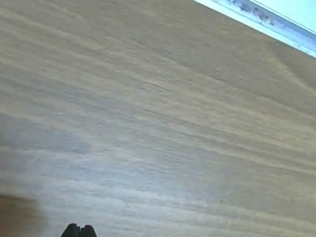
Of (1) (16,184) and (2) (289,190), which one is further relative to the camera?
(2) (289,190)

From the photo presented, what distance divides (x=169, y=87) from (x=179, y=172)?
37 mm

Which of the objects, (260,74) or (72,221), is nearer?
(72,221)

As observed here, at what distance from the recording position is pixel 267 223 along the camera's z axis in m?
0.225

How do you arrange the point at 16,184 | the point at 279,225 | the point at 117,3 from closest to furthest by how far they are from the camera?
the point at 16,184
the point at 117,3
the point at 279,225

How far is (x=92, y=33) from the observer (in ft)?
0.564

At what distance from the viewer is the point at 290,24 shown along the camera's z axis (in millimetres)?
241

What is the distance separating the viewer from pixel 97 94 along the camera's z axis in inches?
6.80

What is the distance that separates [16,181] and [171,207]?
7.1cm

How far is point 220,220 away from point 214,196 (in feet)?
0.040

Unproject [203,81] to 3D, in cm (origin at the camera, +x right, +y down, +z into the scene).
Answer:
(2.0, -1.6, 20.1)

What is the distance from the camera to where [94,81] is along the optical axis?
0.565 feet

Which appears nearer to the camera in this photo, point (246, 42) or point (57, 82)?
point (57, 82)

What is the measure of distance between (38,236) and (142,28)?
0.094 metres

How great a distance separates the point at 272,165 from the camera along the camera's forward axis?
0.740 ft

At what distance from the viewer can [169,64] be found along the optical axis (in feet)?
0.628

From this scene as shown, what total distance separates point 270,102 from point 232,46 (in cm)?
3.5

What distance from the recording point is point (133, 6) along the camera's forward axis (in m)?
0.181

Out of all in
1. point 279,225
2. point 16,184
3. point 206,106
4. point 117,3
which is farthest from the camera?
point 279,225

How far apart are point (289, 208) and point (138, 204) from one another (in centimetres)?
9.2

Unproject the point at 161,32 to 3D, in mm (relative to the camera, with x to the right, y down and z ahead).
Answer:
(1, -35, 189)

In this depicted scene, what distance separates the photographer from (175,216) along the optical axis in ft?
0.637

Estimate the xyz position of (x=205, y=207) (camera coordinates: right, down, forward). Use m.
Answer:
(0.022, 0.042, 0.203)
